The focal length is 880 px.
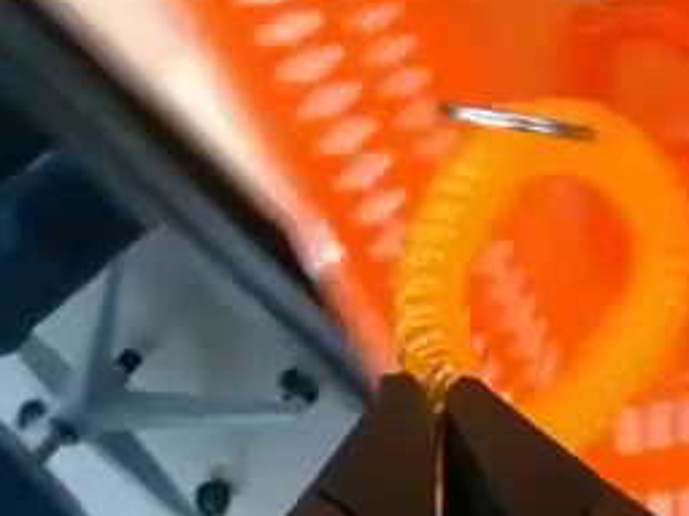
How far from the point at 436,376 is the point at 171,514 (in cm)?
146.9

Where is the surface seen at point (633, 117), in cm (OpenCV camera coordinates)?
(5.8, -2.8, 17.4)

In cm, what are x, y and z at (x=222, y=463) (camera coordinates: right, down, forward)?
(-19.8, 33.5, 143.3)

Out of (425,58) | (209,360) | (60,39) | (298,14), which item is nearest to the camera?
(298,14)

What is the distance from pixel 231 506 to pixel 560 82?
1.403 metres

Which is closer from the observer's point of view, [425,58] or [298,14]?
[298,14]

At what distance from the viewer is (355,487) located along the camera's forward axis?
74 mm

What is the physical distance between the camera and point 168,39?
8.19 inches

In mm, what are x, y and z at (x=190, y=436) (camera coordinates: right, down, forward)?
(-249, 289, 1424)

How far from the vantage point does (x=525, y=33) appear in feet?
0.570

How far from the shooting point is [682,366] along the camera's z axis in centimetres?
19.8

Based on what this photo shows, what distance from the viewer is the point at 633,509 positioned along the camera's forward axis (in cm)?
7.1

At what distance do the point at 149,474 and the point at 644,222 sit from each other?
1409 millimetres

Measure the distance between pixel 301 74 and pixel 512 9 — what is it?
49mm

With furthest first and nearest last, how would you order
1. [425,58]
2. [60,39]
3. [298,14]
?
[60,39]
[425,58]
[298,14]

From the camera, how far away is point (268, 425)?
1355mm

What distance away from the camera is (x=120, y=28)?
21.2 centimetres

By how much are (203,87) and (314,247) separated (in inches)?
3.10

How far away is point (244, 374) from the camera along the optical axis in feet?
4.275

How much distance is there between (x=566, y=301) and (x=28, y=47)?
143mm

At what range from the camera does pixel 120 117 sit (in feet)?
0.716
